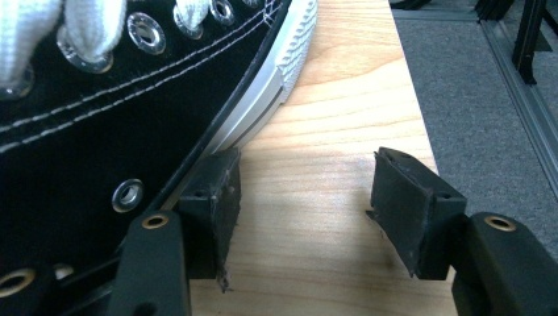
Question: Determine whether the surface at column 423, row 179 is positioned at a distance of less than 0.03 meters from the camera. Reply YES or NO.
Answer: NO.

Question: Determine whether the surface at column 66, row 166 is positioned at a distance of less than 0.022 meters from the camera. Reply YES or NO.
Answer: NO.

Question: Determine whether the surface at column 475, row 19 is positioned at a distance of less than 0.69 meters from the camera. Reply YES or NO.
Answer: NO.

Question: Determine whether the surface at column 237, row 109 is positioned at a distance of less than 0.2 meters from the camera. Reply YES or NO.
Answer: YES.

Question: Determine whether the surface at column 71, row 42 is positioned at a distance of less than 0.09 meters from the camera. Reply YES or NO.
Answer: YES.

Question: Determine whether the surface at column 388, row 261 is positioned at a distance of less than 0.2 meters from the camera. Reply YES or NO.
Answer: YES.

